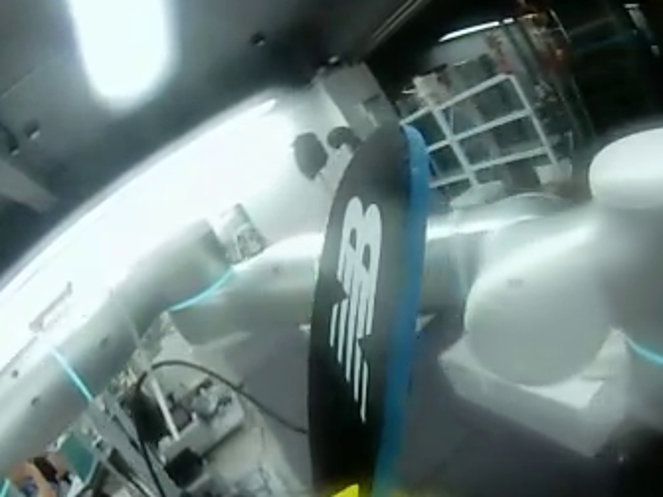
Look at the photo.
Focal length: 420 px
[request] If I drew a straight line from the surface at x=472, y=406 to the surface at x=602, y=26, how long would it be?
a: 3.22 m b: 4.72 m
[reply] b: 4.72 m
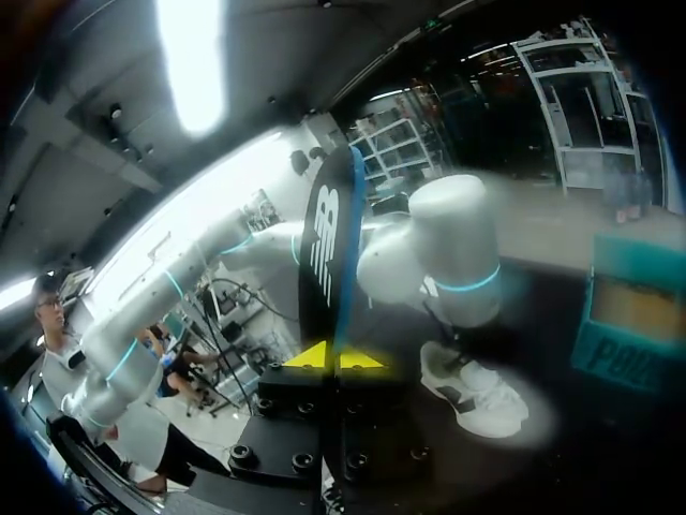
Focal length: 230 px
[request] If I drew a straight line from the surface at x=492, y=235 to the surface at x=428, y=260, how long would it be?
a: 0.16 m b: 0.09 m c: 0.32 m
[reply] b: 0.09 m
